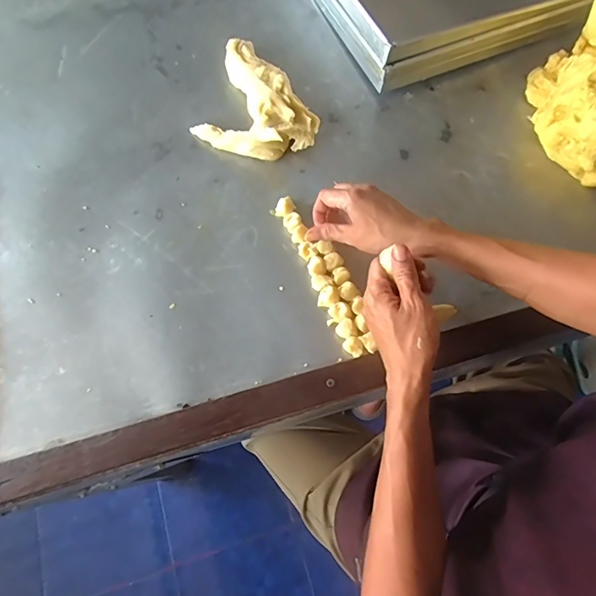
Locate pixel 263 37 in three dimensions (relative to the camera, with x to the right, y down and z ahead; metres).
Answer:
(-0.051, -0.384, 0.644)

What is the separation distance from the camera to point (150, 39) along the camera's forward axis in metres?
0.642

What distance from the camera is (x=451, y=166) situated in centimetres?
57.0

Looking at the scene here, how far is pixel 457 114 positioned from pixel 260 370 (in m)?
0.439

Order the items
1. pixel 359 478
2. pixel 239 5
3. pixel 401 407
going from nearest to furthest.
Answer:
pixel 401 407 → pixel 359 478 → pixel 239 5

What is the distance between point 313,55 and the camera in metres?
0.635

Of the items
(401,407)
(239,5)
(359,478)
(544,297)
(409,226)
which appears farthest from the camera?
(239,5)

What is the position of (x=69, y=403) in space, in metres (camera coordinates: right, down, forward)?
(-0.243, 0.112, 0.464)

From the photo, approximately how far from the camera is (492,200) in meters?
0.558

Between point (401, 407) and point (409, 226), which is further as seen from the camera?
point (409, 226)

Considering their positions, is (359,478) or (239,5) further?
(239,5)

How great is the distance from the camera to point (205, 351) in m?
0.480

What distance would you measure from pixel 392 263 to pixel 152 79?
454 millimetres

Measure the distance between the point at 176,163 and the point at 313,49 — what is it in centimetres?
27.3

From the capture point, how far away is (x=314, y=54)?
2.087ft

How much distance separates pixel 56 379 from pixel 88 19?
54.5 cm

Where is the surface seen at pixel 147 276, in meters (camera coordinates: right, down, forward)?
(-0.177, -0.026, 0.515)

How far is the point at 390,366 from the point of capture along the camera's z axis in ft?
1.276

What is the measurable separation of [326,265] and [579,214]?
32.9 cm

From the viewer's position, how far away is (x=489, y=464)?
1.502 ft

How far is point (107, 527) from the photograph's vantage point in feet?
3.601

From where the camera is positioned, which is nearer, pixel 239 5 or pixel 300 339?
pixel 300 339

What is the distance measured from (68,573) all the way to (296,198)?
1067 mm
